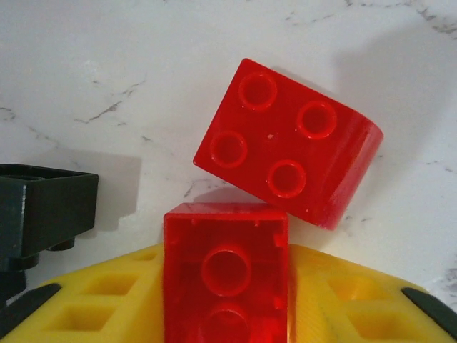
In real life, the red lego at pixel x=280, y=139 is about 4 centimetres long.
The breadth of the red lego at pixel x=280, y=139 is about 3 centimetres.
